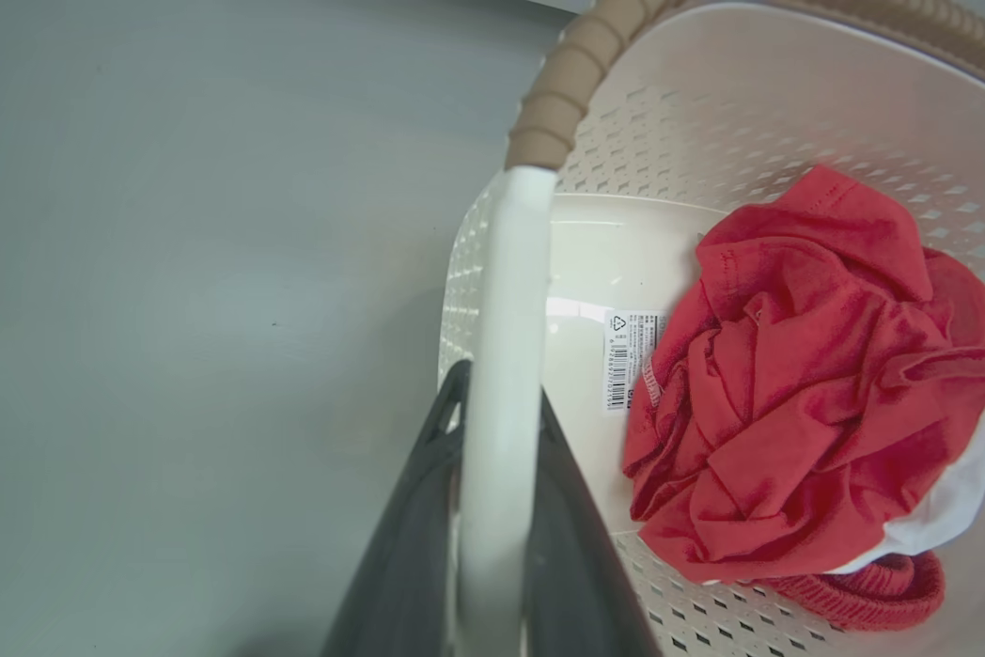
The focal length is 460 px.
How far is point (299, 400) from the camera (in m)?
0.379
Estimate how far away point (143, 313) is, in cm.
33.6
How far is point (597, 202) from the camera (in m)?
0.210
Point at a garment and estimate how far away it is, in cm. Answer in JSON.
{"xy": [827, 372], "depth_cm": 18.8}
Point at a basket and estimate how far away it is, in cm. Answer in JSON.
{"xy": [731, 109], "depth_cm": 15.9}
